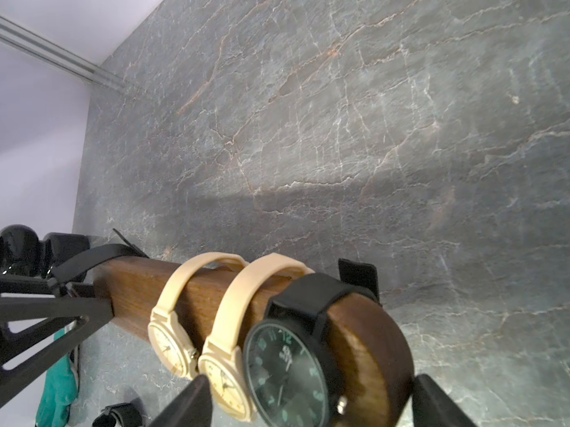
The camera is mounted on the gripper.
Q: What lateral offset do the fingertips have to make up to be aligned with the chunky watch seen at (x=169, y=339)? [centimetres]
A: left: 6.9
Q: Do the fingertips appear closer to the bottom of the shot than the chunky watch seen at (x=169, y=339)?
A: yes
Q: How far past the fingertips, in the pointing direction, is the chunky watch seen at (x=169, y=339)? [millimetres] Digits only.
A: 35
